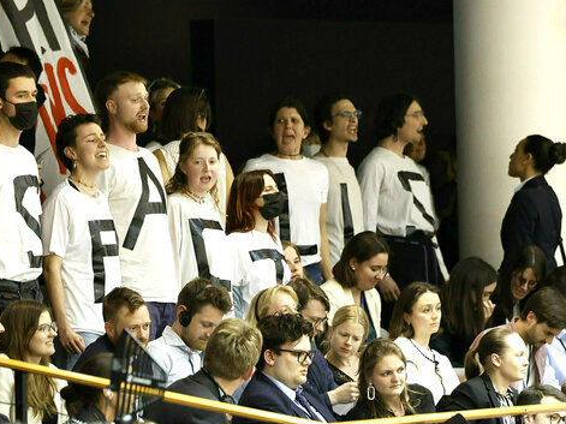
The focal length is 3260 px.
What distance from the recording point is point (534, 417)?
40.4 ft

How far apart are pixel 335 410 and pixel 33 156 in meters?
1.62

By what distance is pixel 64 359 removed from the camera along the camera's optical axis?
1297 centimetres

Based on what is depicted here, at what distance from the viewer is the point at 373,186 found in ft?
57.6

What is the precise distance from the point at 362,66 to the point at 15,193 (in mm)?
8007

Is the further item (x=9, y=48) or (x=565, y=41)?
(x=565, y=41)

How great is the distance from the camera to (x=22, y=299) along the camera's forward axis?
487 inches

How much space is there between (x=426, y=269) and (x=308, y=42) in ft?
10.6

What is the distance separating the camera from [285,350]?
1137 cm

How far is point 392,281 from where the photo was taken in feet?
54.8

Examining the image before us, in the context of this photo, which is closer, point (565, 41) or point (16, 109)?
point (16, 109)

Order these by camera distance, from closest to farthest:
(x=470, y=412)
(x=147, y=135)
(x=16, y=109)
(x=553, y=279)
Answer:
(x=470, y=412)
(x=16, y=109)
(x=553, y=279)
(x=147, y=135)

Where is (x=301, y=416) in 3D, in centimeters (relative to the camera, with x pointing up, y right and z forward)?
(-71, 6, 1140)

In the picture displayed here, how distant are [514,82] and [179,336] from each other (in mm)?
5517

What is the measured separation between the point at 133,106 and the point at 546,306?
2060 millimetres

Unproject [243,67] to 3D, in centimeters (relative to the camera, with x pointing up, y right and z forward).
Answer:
(87, -24, 1969)

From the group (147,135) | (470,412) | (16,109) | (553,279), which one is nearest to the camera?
(470,412)

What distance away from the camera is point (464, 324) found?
15.5 metres

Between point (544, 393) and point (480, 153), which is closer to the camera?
point (544, 393)

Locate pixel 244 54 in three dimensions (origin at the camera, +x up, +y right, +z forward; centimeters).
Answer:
(95, -23, 1967)

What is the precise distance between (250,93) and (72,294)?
262 inches

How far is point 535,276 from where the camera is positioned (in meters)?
16.2

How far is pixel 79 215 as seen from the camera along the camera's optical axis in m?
13.2
